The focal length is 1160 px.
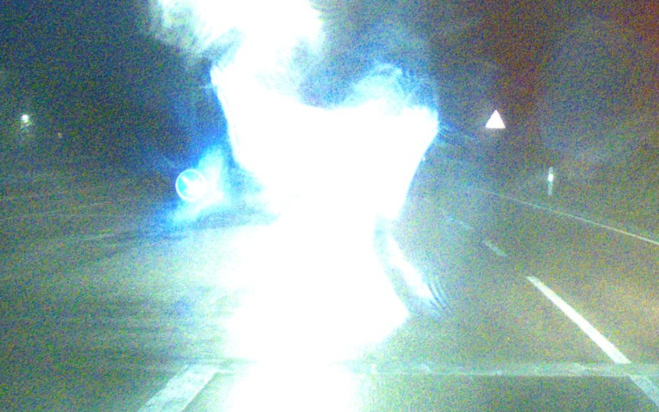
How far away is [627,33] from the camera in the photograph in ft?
138

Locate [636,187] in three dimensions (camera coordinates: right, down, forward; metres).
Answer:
(7.43, -0.41, 27.45)

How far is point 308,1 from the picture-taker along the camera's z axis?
104 feet

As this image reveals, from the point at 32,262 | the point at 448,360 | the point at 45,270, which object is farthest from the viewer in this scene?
the point at 32,262

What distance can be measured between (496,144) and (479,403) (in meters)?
43.2

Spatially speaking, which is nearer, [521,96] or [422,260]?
[422,260]

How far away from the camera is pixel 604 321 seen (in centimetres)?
1025

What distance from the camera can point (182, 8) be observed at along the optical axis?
942 inches

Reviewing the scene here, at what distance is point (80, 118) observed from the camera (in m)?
23.8

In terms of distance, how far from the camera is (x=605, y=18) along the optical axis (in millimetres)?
41521

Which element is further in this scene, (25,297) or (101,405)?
(25,297)

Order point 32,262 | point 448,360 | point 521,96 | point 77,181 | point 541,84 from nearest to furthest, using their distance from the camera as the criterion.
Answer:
1. point 448,360
2. point 32,262
3. point 77,181
4. point 521,96
5. point 541,84

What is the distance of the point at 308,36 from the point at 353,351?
2334cm

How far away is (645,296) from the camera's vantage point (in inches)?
493

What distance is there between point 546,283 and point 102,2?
1309cm

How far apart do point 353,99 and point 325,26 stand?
6.65 ft

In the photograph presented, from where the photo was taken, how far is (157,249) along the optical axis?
24077mm

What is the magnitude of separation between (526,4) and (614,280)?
1428 inches

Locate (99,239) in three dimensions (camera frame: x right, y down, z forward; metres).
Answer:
(-4.06, 0.55, 21.13)

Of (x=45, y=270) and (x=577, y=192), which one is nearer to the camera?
(x=45, y=270)

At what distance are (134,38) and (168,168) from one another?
258 cm

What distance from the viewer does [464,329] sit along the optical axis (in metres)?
10.2

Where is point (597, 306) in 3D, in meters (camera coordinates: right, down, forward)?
(2.70, 0.97, 11.51)
